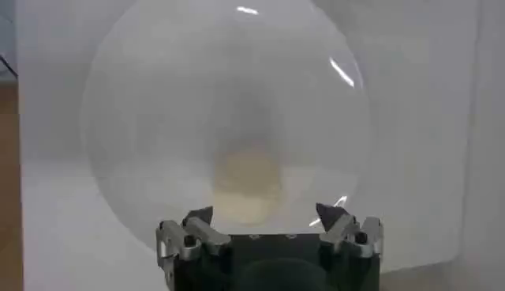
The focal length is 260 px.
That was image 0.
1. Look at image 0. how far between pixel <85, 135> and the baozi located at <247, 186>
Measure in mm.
About 171 millimetres.
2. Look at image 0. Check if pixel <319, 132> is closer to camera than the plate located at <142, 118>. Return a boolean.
False
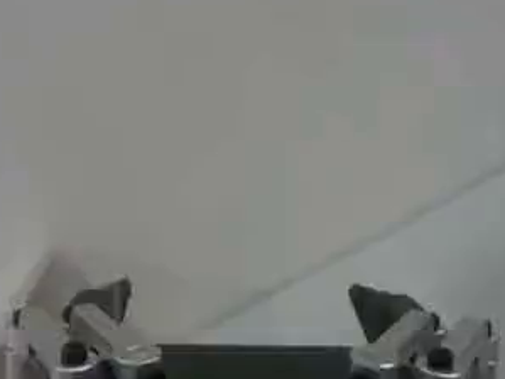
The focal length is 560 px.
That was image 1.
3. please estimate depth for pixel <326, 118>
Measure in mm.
About 668 millimetres.
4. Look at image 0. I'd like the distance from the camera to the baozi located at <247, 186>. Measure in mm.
About 299 millimetres.
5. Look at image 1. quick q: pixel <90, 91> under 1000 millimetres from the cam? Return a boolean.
True
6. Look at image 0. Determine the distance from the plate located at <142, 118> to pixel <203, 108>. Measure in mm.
About 64 millimetres.
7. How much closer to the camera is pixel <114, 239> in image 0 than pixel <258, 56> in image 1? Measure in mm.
368 millimetres.
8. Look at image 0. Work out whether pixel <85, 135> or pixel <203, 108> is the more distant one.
Pixel <203, 108>.
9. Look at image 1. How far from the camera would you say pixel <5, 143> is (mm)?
About 650 millimetres.
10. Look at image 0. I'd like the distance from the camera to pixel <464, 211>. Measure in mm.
About 413 millimetres.
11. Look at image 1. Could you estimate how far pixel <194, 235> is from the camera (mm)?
About 708 millimetres.
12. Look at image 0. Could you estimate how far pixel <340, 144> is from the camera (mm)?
About 325 millimetres.
